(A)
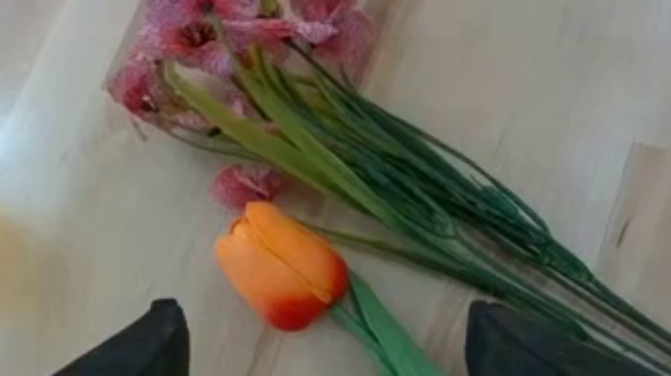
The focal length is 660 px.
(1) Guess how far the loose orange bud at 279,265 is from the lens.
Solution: approximately 22.0 centimeters
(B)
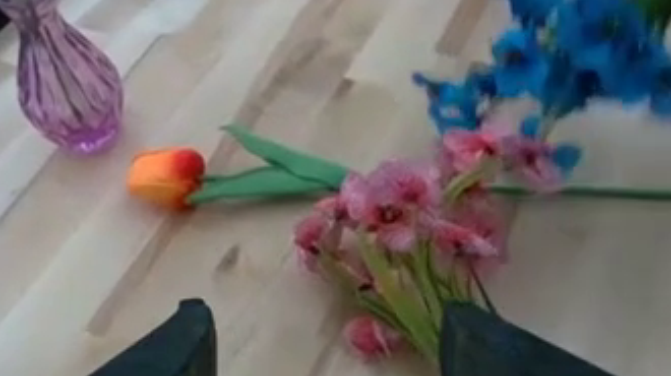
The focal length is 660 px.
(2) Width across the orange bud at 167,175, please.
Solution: approximately 4.2 centimeters
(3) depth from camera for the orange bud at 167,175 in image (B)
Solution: approximately 36.4 centimeters
